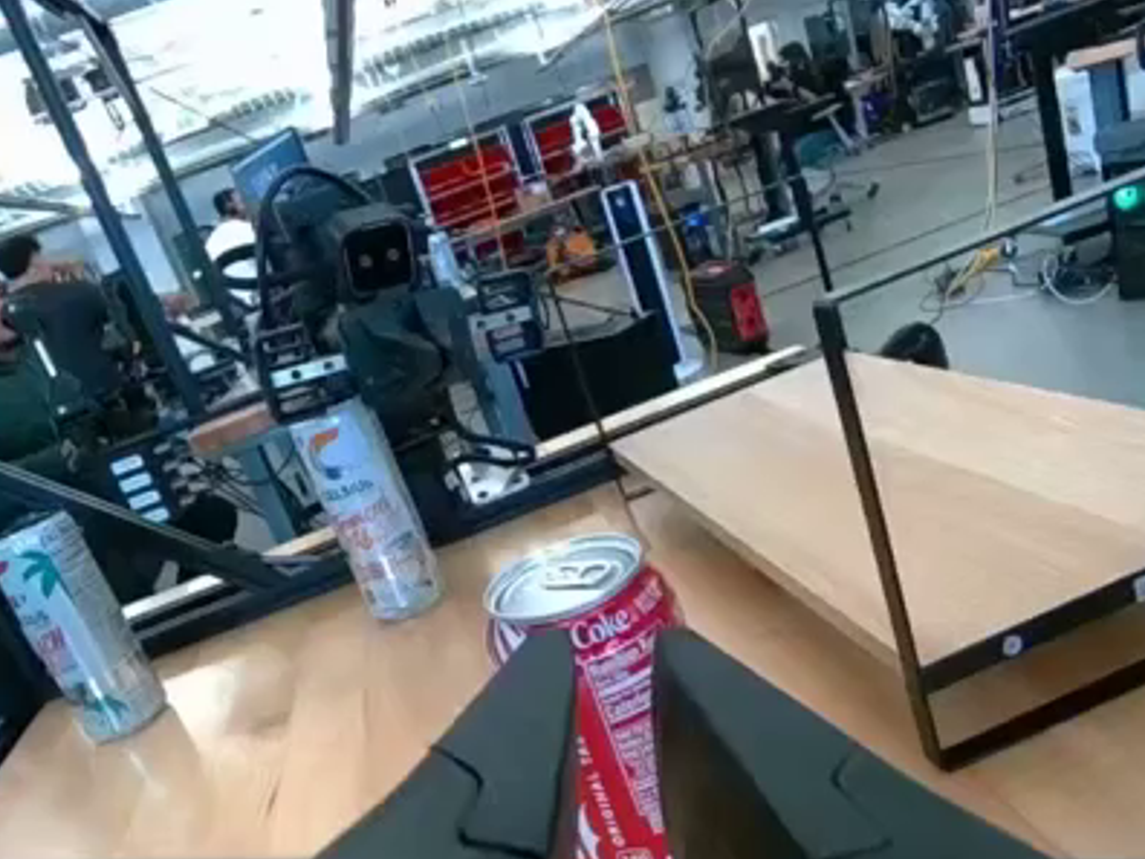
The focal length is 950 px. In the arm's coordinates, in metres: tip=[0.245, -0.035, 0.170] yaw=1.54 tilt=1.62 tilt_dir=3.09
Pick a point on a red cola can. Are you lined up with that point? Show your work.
Red cola can: at (585, 588)
Going straight down, the gripper lands: below the picture
Gap right in the picture ~ -0.010 m
Gap up in the picture ~ 0.174 m
Picture right, in the arm's axes = (cos(yaw), sin(yaw)) = (cos(1.54), sin(1.54)) = (0.031, 1.000)
Picture up, in the arm's axes = (-sin(yaw), cos(yaw)) = (-1.000, 0.031)
Move = gap right * picture right + gap up * picture up = -0.010 * (0.031, 1.000) + 0.174 * (-1.000, 0.031) = (-0.174, -0.005) m
Goal = tip + move = (0.245, -0.035) + (-0.174, -0.005) = (0.071, -0.040) m
Length of the move = sqrt((-0.174)**2 + (-0.005)**2) = 0.174 m
Lined up (within 0.02 m)? 0.174 >= 0.02, so no
